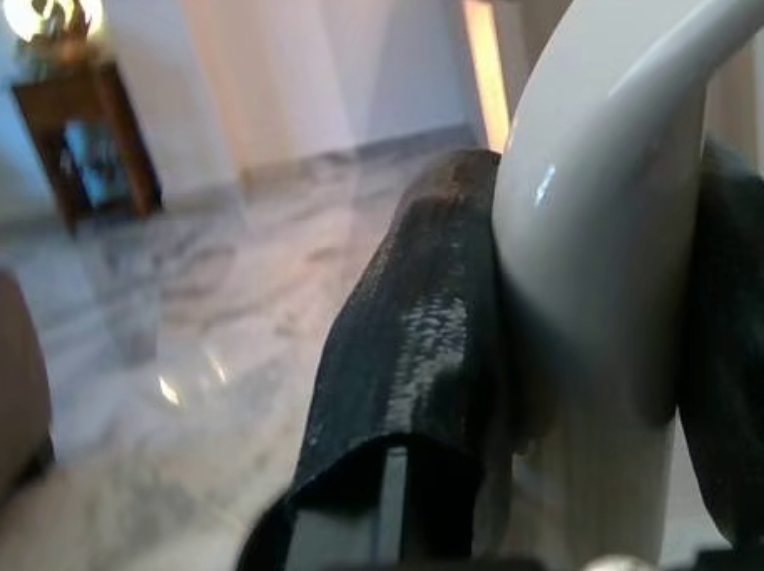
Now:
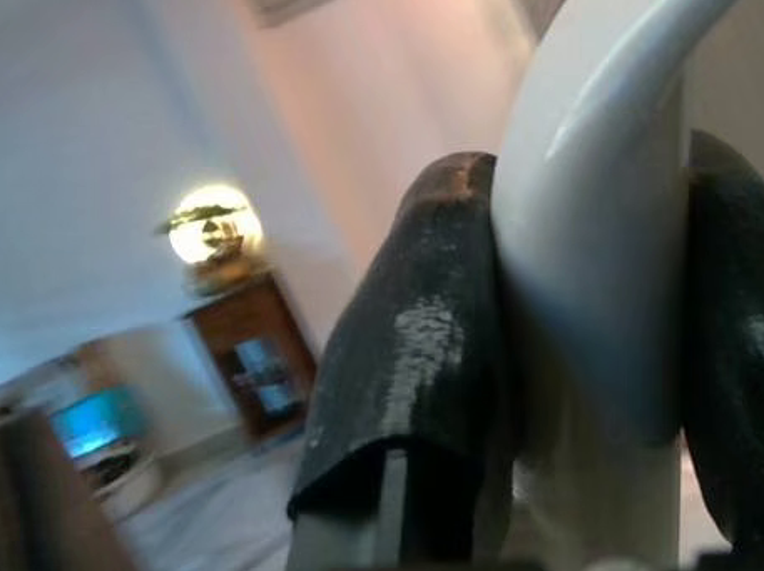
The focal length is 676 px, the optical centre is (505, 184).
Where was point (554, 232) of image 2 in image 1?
moved
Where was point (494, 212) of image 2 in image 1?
on the gripper
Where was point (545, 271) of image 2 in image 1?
moved
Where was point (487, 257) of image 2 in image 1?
on the gripper
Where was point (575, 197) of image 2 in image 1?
moved
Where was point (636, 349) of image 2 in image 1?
on the gripper
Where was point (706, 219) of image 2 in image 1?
on the gripper
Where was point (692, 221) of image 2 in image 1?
on the gripper
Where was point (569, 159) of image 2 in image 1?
moved
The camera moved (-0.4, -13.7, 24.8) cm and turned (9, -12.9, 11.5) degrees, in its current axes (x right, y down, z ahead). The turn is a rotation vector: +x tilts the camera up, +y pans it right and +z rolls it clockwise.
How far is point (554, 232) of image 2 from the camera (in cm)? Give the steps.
Match in image 1: it moved, so can't triangulate
Depth by eye ~ 6.3 cm
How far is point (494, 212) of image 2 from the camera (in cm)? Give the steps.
Match in image 1: it moves with the camera, so can't triangulate
Depth by eye ~ 7.0 cm
